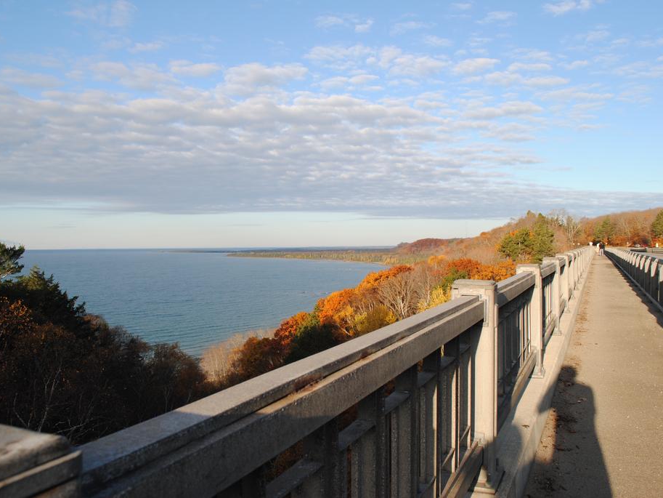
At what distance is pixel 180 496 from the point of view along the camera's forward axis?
0.93 metres

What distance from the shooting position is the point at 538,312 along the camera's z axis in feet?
19.3

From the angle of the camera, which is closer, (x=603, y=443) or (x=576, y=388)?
(x=603, y=443)

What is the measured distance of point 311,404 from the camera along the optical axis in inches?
53.5

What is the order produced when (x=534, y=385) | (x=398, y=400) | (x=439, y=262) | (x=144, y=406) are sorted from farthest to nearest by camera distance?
1. (x=439, y=262)
2. (x=144, y=406)
3. (x=534, y=385)
4. (x=398, y=400)

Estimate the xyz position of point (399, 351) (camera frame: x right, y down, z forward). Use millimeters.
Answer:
(250, 376, 1935)

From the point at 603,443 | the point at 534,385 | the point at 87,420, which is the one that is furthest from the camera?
the point at 87,420

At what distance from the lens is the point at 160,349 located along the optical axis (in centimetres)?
4301

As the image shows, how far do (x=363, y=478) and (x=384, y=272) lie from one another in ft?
181

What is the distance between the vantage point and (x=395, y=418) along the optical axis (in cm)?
212

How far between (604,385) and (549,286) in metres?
1.94

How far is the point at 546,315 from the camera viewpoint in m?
7.42

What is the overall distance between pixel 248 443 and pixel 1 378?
99.3 ft

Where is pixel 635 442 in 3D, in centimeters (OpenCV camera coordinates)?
(262, 166, 454)

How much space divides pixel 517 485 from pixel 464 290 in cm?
145

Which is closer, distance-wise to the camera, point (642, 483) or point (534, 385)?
point (642, 483)

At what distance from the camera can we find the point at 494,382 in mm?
3374

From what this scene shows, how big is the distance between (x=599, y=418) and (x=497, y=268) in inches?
1785

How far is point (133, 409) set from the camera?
3598 centimetres

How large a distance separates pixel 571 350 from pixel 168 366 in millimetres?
37582

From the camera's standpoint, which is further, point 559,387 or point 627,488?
point 559,387

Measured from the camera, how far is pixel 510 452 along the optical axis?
379 cm

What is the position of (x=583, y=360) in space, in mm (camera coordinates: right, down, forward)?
(3495, 1552, 7317)
